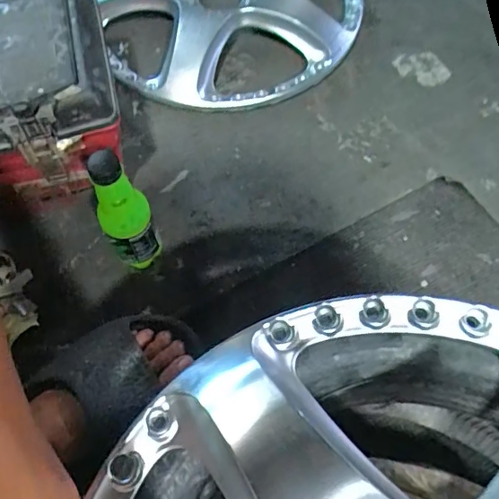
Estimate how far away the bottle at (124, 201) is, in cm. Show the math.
Edge pixels: (102, 149), (142, 269)
True size ≈ 13.7 cm
Size in the image = √((142 − 102)² + (269 − 149)²) = 126 px
Focal length ≈ 500 px
Distance from the camera = focal length × true size / size in the image = 500 × 13.7 / 126 = 54.4 cm
